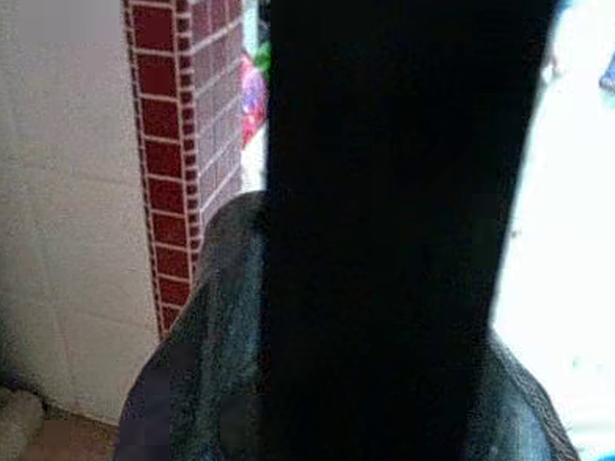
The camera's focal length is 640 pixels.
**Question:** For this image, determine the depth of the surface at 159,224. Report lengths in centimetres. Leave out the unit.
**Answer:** 71.7

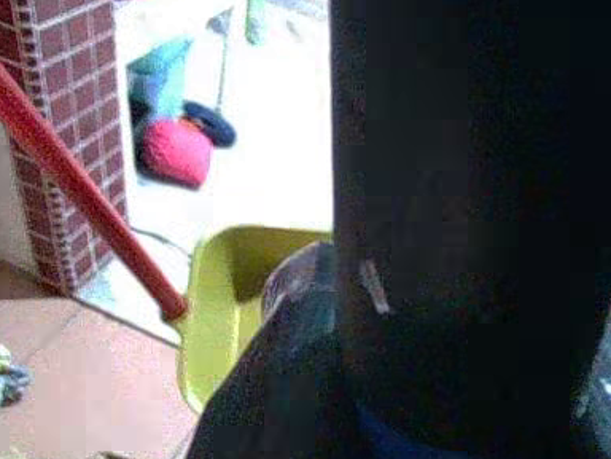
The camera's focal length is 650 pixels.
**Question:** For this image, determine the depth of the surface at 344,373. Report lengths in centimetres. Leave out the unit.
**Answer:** 6.2

